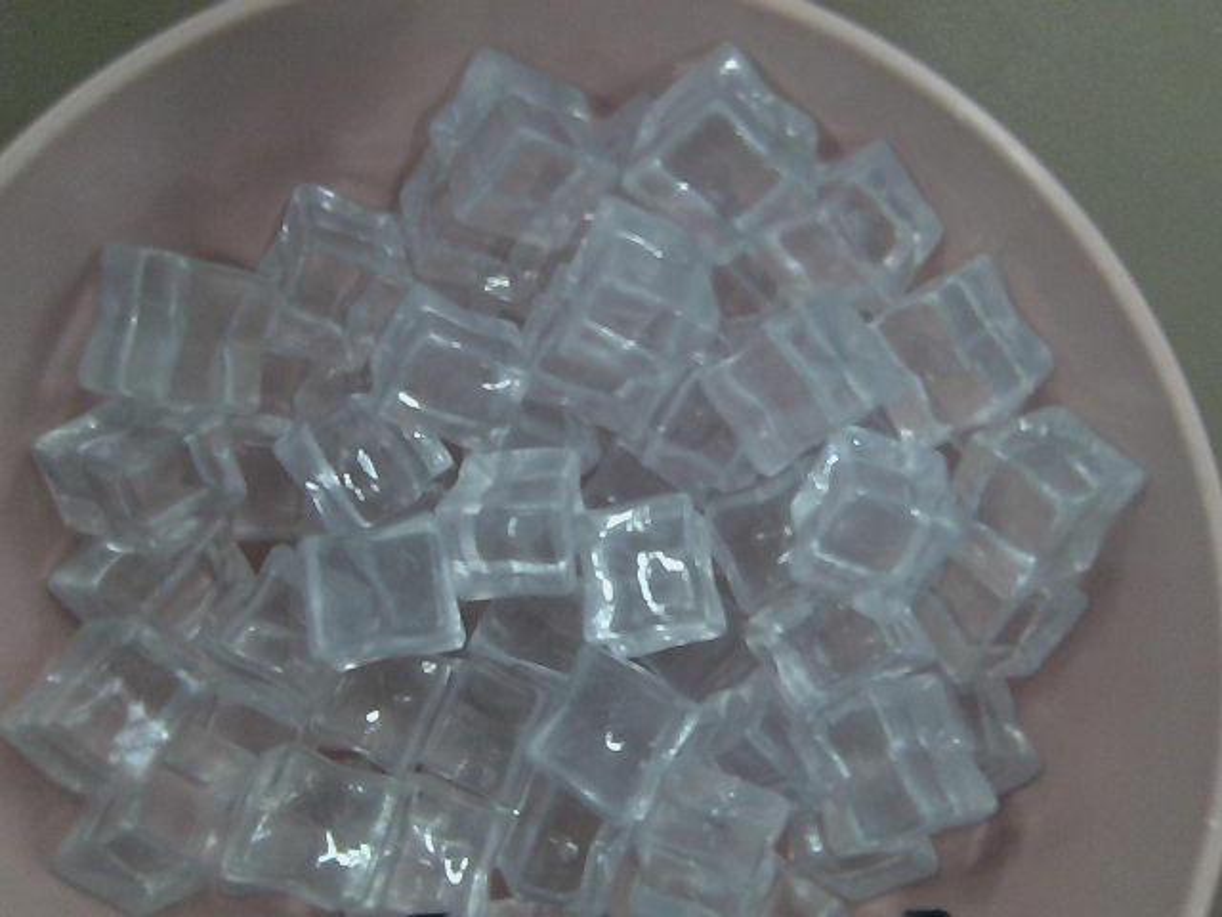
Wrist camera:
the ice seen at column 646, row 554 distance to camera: 0.162 meters
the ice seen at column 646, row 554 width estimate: 0.024 meters
